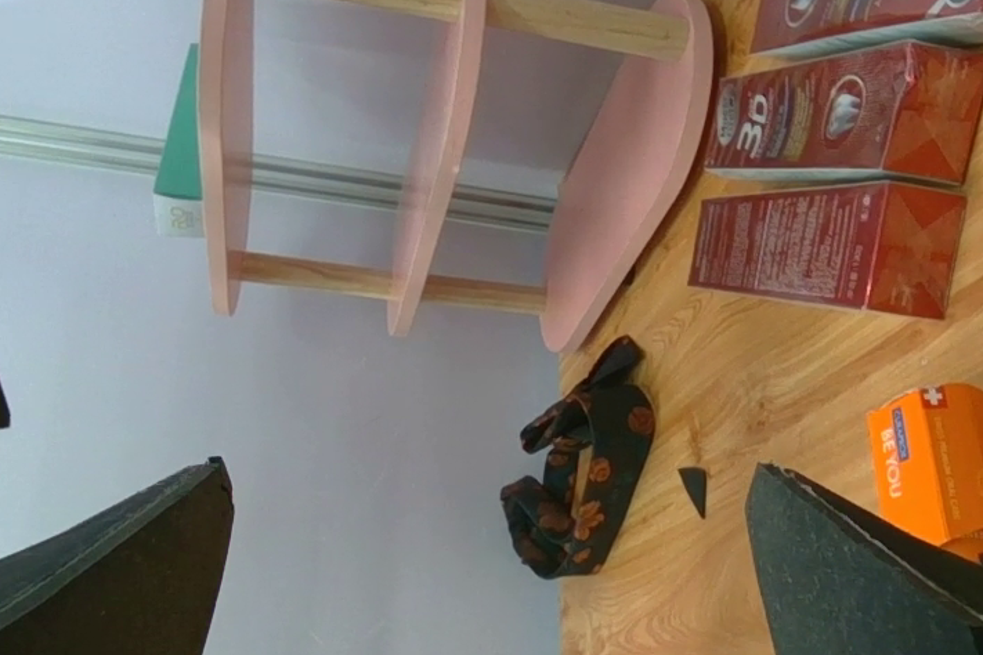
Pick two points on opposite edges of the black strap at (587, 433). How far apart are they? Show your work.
Real size ~ 23.9 cm
Endpoints: (537, 574), (622, 337)
Apparent size = sqrt((622 - 537)**2 + (574 - 337)**2) = 252 px
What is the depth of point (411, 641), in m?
0.911
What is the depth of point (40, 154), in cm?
98.8
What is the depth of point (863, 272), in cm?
38.7
